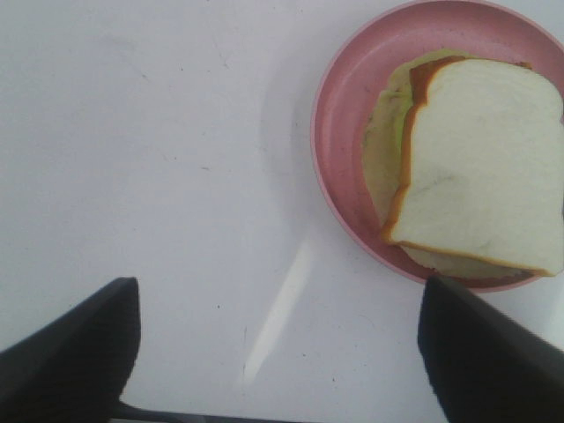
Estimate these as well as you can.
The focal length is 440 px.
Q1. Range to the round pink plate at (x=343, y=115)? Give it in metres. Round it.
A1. 0.33

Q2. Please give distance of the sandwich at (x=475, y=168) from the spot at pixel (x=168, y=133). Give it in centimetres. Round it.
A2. 21

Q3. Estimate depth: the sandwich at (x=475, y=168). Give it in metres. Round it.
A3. 0.28

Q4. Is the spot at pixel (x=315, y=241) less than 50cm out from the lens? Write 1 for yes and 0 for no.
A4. 1

